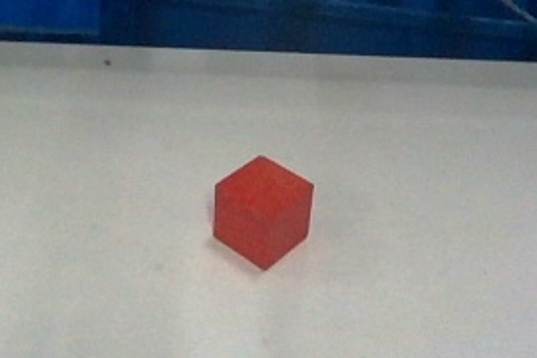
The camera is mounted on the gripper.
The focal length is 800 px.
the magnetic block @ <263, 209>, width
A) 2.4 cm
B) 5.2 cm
B)
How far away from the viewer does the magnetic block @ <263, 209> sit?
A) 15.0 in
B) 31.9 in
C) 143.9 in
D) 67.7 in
A)
